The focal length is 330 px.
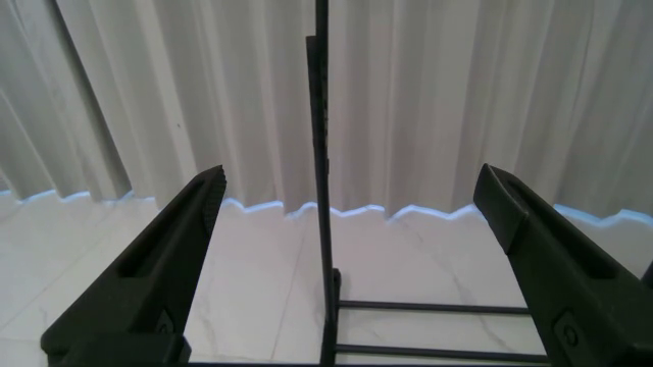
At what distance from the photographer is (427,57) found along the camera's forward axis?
1060 mm

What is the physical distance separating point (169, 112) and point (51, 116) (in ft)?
1.809

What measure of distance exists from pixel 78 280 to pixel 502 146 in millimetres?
1498

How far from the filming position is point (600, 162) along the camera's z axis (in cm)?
117.0

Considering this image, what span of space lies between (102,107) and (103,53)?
216mm

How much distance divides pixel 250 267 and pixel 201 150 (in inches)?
19.52

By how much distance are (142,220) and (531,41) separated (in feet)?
4.970

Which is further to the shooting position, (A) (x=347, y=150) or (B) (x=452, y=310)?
(A) (x=347, y=150)

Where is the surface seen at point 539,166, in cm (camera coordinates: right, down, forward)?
(77.7, -6.7, 118.7)

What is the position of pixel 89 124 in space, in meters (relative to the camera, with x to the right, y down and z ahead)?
(-0.935, -0.241, 1.304)

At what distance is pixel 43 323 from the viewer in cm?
93.0

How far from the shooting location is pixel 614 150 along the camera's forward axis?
1.138 m

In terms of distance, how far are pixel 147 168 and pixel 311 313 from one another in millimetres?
888

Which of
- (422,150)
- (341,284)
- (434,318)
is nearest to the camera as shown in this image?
(434,318)

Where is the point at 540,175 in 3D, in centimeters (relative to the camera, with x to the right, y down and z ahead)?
(78.7, -3.4, 119.7)

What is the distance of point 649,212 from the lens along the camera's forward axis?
48.80 inches

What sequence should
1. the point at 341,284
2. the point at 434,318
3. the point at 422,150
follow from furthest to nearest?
the point at 422,150 → the point at 341,284 → the point at 434,318

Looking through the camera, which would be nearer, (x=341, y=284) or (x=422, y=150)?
(x=341, y=284)

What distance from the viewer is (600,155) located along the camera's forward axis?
115.9 cm

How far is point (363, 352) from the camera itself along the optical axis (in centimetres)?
82.8

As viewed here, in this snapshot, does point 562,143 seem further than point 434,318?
Yes

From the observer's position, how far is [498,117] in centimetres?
112.8

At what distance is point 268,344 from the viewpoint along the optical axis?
86.4cm
